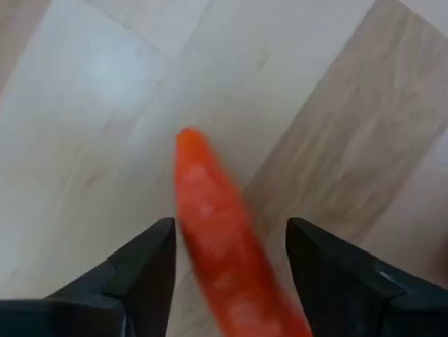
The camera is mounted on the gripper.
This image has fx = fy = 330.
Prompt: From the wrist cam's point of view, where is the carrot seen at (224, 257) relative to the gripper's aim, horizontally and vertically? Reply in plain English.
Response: 0.3cm to the left and 0.1cm down, then it's aligned.

